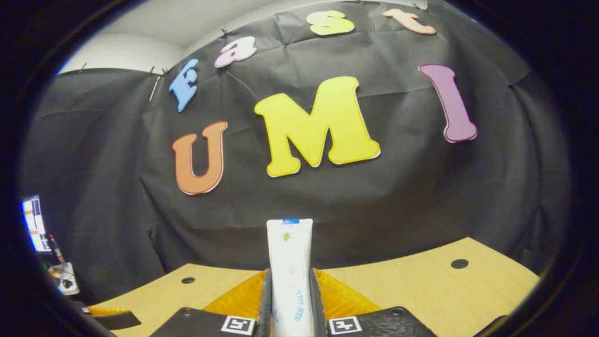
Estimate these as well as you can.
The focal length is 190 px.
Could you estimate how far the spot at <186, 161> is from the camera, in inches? 27.7 inches.
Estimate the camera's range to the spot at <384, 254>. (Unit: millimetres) 463 millimetres.
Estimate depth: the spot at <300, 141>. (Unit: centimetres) 55.9 centimetres.
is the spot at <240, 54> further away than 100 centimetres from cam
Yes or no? No.
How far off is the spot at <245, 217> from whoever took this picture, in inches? 22.1 inches.
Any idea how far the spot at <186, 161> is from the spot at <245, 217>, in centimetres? 41.9 centimetres.
